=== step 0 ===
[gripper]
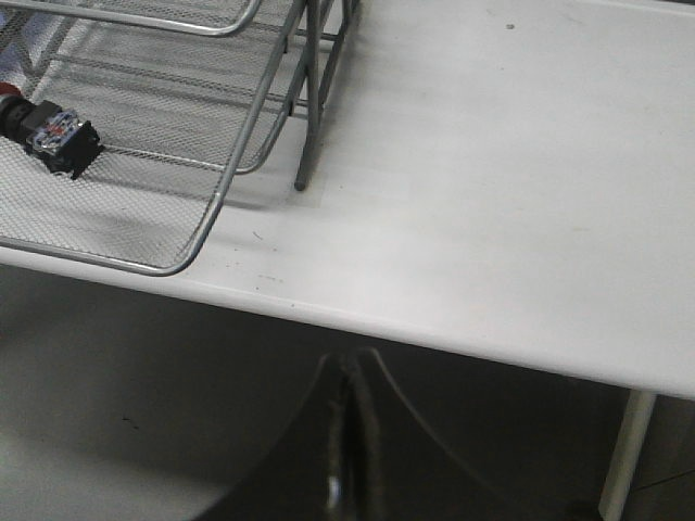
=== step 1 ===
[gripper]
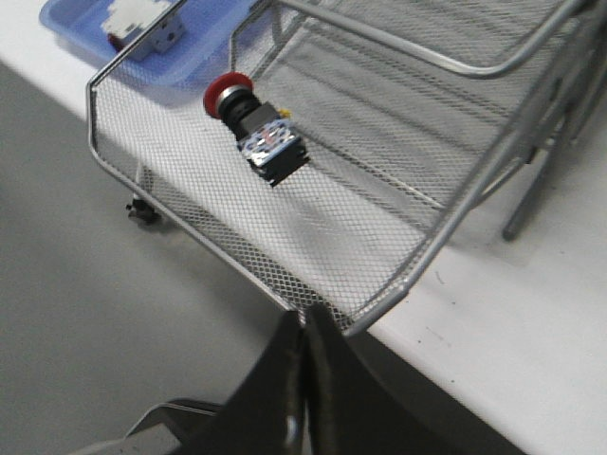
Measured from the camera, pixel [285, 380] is 8.0 centimetres away.
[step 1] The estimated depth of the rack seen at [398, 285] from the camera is 22.6 centimetres.
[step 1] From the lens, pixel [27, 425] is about 116.4 centimetres away.
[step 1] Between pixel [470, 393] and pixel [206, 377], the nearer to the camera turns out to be pixel [470, 393].
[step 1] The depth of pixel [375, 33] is 25.7 centimetres.
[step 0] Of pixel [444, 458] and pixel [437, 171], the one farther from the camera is pixel [437, 171].
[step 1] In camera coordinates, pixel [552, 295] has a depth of 32.7 centimetres.
